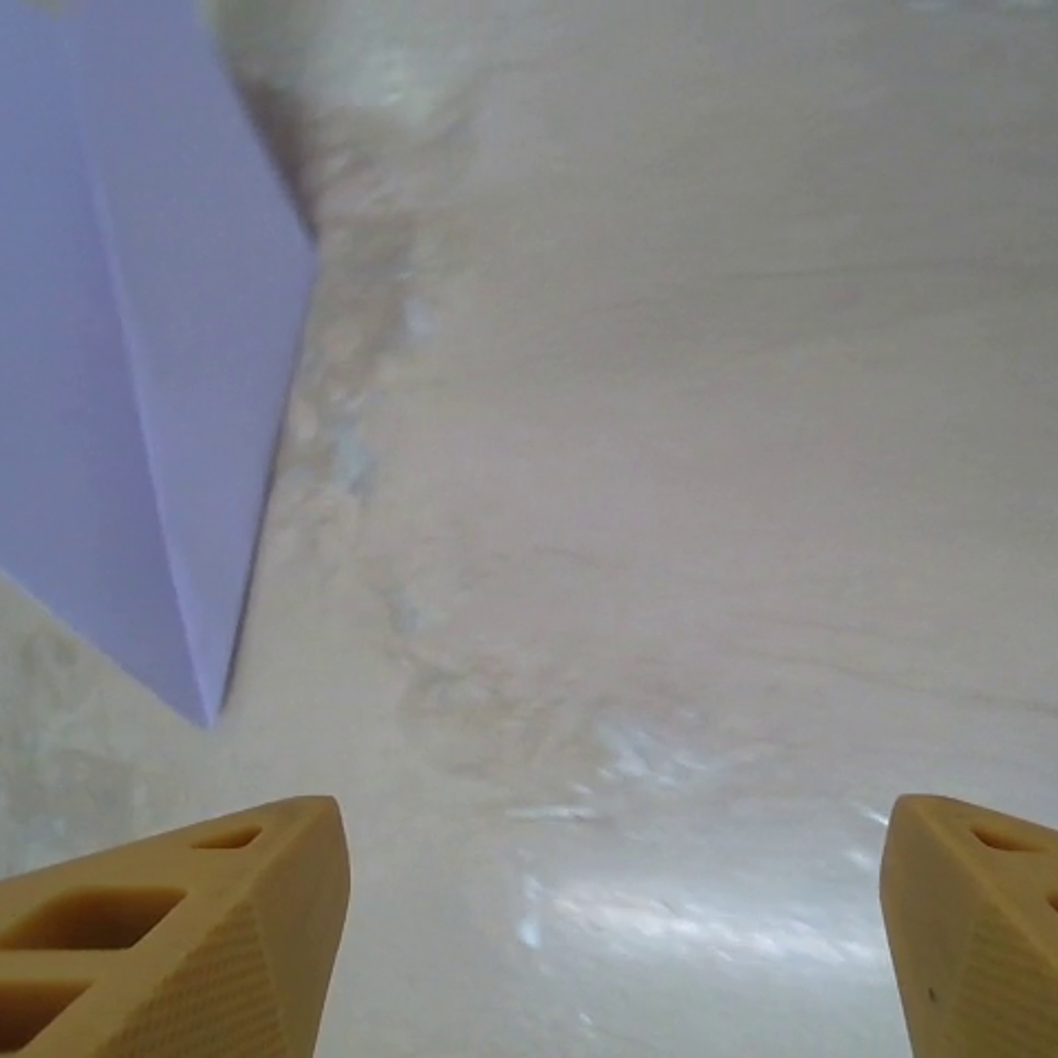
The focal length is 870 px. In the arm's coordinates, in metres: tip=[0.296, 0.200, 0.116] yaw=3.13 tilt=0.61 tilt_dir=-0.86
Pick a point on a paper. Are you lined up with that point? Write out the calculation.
Paper: pixel (113, 263)
Going straight down, the gripper lands at: (822, 672)
Gap right in the image: about -0.159 m
Gap up in the image: about 0.094 m
Image right, in the arm's axes = (cos(yaw), sin(yaw)) = (cos(3.13), sin(3.13)) = (-1.000, 0.012)
Image up, in the arm's axes = (-sin(yaw), cos(yaw)) = (-0.012, -1.000)
Move = gap right * image right + gap up * image up = -0.159 * (-1.000, 0.012) + 0.094 * (-0.012, -1.000) = (0.158, -0.096) m
Goal = tip + move = (0.296, 0.200) + (0.158, -0.096) = (0.454, 0.104) m
Distance to move = sqrt(0.158^2 + (-0.096)^2) = 0.185 m
Lined up (within 0.02 m)? 0.185 >= 0.02, so no
